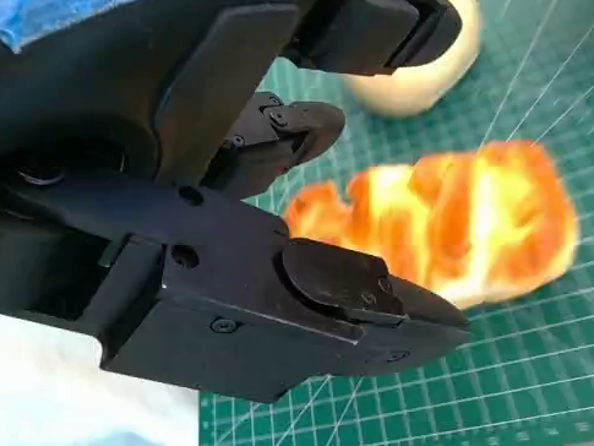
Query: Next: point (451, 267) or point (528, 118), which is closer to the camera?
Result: point (451, 267)
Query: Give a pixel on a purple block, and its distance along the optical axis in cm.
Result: I can't answer that: there isn't a purple block in the photo.
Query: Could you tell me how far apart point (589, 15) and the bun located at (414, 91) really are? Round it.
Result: approx. 9cm
